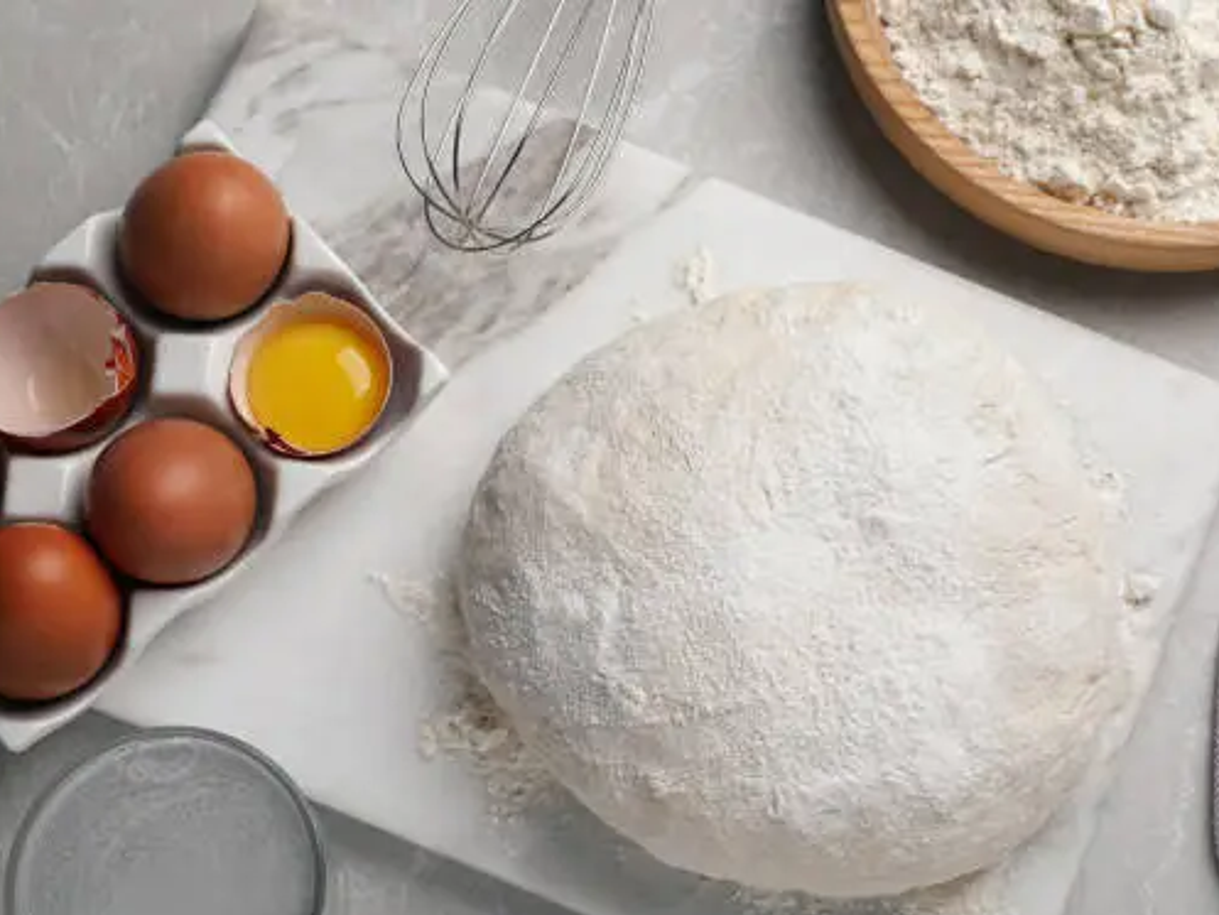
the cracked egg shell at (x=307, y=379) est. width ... 4.3 centimeters
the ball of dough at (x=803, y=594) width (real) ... 17.7 centimeters
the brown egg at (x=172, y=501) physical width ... 4.4 centimeters
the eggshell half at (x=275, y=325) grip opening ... 4.5 centimeters
